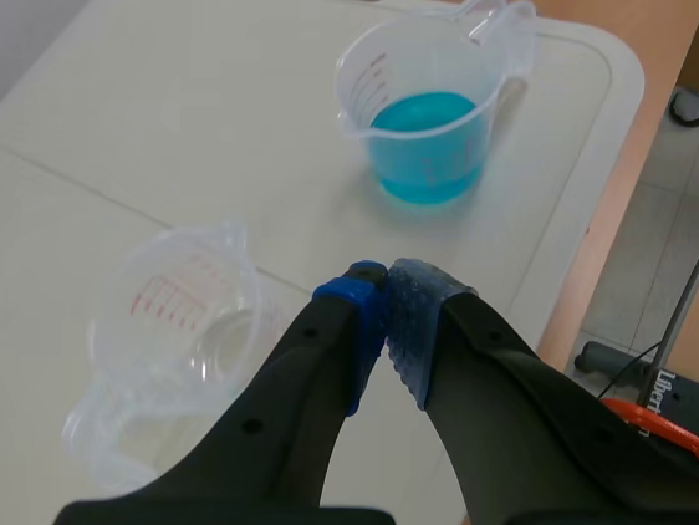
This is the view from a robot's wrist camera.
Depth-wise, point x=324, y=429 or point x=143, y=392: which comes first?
point x=324, y=429

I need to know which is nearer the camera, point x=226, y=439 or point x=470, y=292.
point x=226, y=439

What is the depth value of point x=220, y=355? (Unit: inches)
12.3

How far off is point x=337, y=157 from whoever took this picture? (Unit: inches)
14.5

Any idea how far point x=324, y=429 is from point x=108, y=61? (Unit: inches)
20.4

